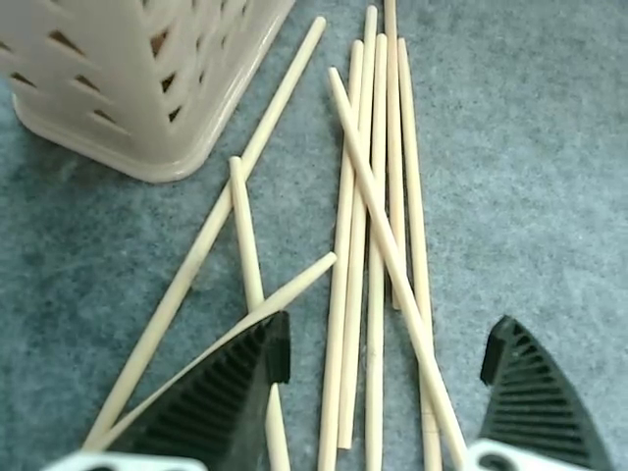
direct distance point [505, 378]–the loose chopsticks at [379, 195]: 0.105 metres
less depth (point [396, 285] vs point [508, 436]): Point [508, 436]
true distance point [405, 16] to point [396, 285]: 0.158 metres
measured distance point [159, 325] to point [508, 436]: 0.116 metres
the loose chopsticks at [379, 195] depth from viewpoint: 0.191 metres
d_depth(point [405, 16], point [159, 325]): 0.092 metres
